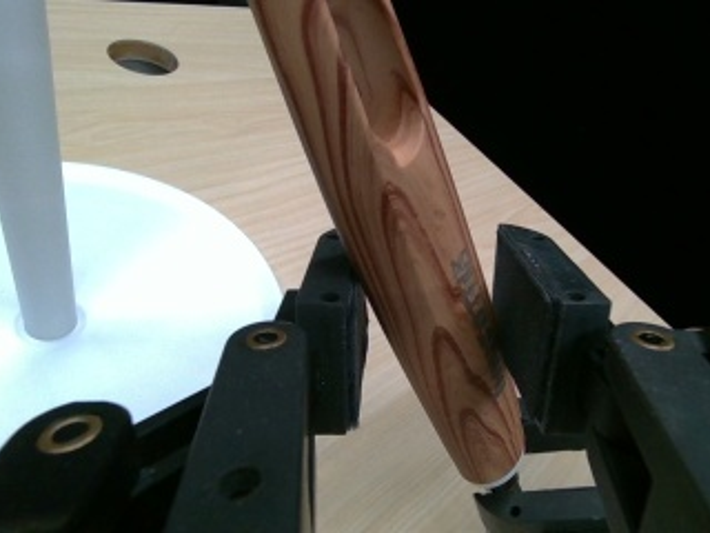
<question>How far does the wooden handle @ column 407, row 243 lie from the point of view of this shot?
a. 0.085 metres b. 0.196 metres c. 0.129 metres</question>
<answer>a. 0.085 metres</answer>
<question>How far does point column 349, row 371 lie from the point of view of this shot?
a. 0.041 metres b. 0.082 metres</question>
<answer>b. 0.082 metres</answer>
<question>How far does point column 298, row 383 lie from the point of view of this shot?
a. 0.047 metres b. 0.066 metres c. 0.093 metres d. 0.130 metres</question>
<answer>b. 0.066 metres</answer>
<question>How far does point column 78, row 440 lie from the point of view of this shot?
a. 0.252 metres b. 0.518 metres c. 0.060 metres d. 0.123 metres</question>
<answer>c. 0.060 metres</answer>
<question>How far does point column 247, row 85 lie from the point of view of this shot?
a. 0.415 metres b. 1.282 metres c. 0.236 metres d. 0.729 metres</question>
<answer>a. 0.415 metres</answer>
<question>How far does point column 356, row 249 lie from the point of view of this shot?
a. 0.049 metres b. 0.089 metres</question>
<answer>b. 0.089 metres</answer>
